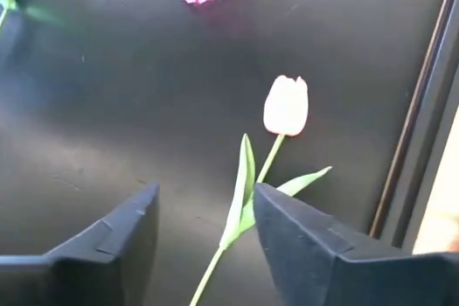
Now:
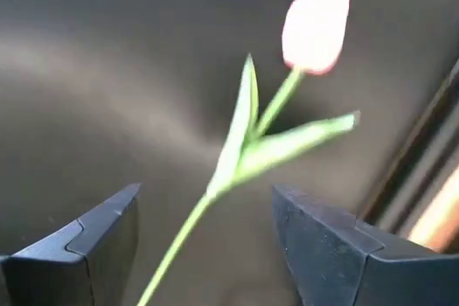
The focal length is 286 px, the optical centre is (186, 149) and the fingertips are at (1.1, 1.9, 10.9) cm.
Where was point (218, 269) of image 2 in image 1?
out of view
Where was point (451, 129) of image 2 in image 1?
[410, 172]
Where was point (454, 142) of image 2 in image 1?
[416, 181]
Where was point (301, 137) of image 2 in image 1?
[288, 186]
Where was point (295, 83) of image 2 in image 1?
[279, 144]
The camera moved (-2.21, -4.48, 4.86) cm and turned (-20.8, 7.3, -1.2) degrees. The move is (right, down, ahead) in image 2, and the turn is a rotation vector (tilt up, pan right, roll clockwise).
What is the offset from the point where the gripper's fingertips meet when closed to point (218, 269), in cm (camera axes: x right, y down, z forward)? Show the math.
In image 1: out of view, so can't triangulate
Depth ≈ 24.1 cm
Right of the camera = (x - centre x) · depth / focal length = (218 - 186) · 24.1 / 286 = 2.7 cm
Down from the camera = (y - centre y) · depth / focal length = (269 - 149) · 24.1 / 286 = 10.1 cm
Offset = (right, down, depth) - fingertips = (2.7, 10.1, 24.1) - (1.1, 1.9, 10.9) = (1.6, 8.2, 13.2) cm
Would closing now pinch that exact spot? no
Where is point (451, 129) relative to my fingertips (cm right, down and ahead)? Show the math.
In image 1: (410, 172)
Lens distortion: small
Corrected for the turn = (410, 172) rotated by (20.8, -7.3, 1.2) degrees = (363, 73)
Disparity in x = 363 - 451 = -88 px
Pixels from centre = 363 - 186 = 177 px
Depth = (focal length · move right - pixels from centre · move ahead) / disparity = (286 · (-2.21) - 177 · 4.86) / (-88) = (-632.06 - 860.22) / (-88) = -1492.28 / (-88) = 17.0 cm
Right of the camera ≈ 16.1 cm
Down from the camera ≈ -1.2 cm
Offset = (right, down, depth) - fingertips = (16.1, -1.2, 17.0) - (1.1, 1.9, 10.9) = (15.0, -3.1, 6.1) cm
Would closing now pinch that exact spot? no
